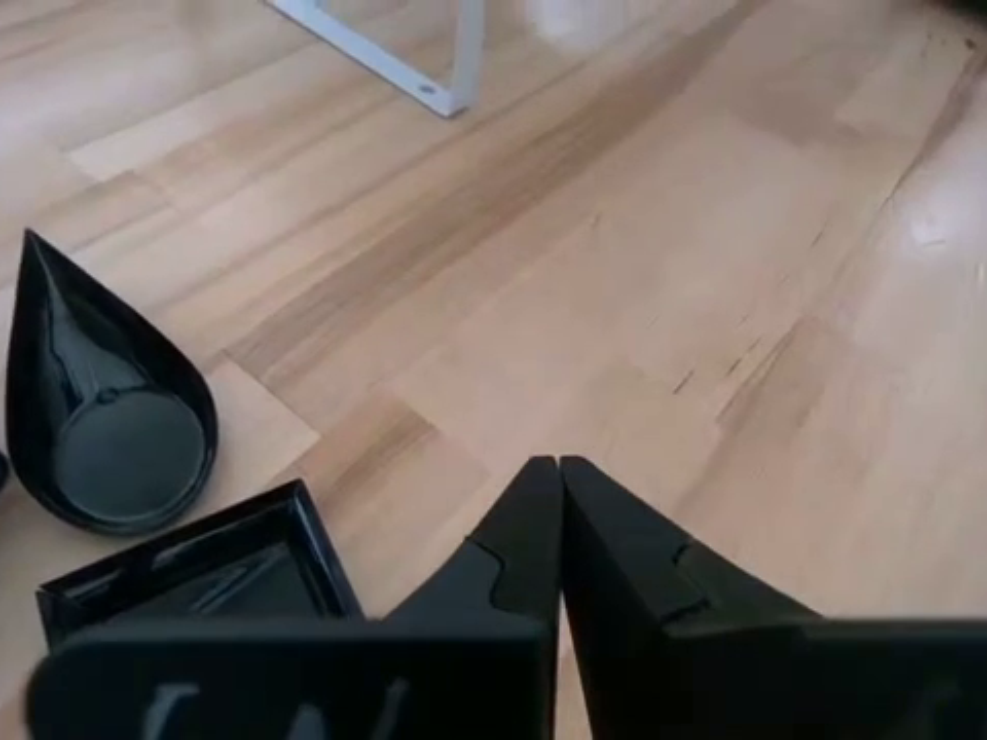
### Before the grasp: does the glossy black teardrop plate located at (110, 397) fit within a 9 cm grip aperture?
yes

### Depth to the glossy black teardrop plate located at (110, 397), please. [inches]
about 7 in

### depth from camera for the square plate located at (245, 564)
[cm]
about 17 cm

